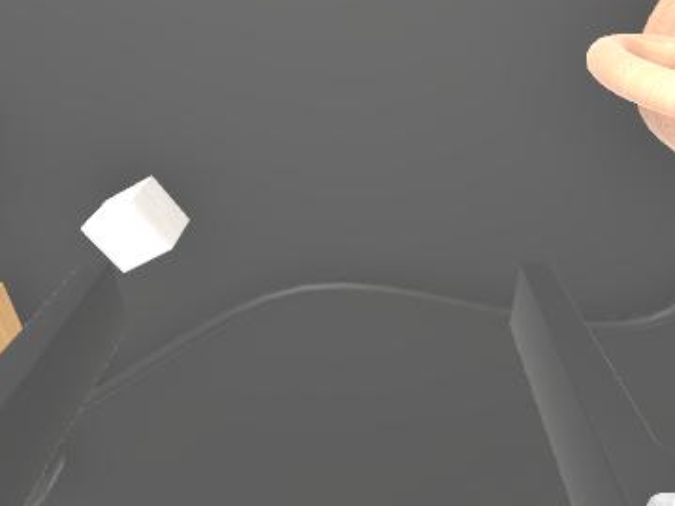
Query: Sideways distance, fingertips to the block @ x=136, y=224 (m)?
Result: Left 0.08 m.
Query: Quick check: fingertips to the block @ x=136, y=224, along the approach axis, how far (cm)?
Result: 8 cm.
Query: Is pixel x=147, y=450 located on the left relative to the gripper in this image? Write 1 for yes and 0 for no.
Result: 1
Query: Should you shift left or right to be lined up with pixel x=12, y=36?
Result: Left.
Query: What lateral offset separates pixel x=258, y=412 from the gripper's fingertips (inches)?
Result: Left 2 in.
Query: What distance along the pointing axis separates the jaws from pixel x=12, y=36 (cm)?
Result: 11 cm.
